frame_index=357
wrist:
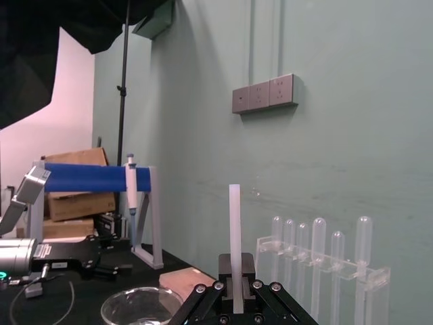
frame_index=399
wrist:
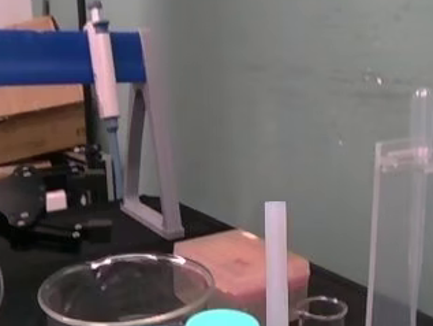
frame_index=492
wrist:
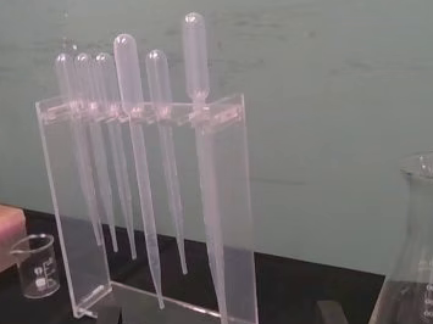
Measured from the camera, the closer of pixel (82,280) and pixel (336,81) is pixel (82,280).
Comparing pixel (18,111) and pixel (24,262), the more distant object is pixel (18,111).
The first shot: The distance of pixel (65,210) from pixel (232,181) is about 51.4 in.
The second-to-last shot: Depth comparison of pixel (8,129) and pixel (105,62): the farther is pixel (8,129).
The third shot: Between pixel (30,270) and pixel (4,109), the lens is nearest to pixel (30,270).
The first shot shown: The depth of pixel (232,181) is 39.7 in.
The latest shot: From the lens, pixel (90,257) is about 16.0 in away.
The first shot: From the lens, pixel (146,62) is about 64.7 in away.
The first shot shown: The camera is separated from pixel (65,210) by 68.3 in.
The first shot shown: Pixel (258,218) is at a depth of 35.5 in.
